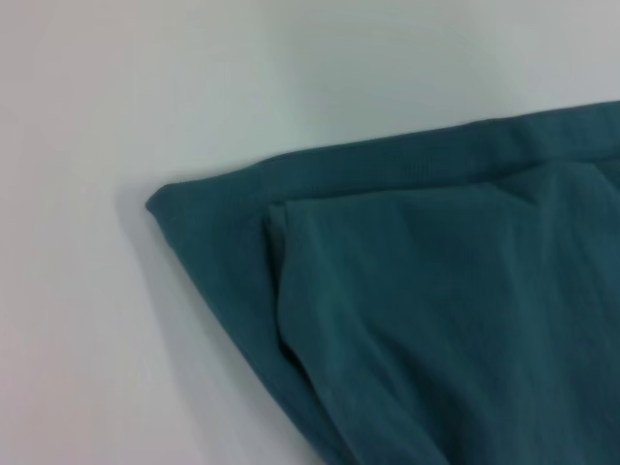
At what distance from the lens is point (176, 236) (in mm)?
217

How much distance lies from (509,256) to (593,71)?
6.00 inches

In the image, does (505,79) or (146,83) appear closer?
(146,83)

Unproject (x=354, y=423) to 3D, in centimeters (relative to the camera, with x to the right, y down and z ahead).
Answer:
(1.7, 6.2, 19.6)

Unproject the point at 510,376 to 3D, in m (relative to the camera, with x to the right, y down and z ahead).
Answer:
(0.076, 0.051, 0.218)

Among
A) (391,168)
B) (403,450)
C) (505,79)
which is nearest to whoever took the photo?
(403,450)

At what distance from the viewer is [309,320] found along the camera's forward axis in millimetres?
201

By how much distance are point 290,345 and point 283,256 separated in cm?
3.1

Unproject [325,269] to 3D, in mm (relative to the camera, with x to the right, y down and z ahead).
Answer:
(8, 12, 211)

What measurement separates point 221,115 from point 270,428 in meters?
0.13

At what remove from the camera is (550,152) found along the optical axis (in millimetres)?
292

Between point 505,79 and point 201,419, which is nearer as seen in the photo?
point 201,419

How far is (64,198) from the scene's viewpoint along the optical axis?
0.21 meters

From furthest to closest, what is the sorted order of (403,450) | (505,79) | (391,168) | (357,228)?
(505,79) > (391,168) > (357,228) > (403,450)

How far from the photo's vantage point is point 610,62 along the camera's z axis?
0.33m

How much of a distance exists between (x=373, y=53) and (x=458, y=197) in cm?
8.8

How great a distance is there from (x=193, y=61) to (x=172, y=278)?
9.9 centimetres

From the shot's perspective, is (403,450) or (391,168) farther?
(391,168)

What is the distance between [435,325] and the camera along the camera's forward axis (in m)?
0.22

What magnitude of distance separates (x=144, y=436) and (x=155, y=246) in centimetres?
6.6

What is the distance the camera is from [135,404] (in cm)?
19.5

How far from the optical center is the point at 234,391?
0.20 metres

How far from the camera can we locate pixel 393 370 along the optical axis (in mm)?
208
